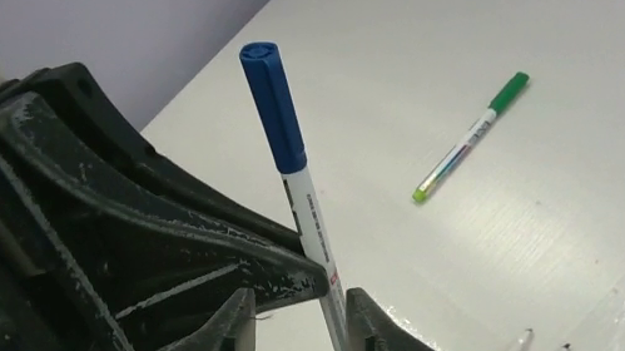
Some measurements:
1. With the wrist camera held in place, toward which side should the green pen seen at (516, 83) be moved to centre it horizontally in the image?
left
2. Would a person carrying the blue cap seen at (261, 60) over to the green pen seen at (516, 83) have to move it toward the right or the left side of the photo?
right
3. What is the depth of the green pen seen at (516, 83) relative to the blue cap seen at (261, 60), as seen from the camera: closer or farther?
farther
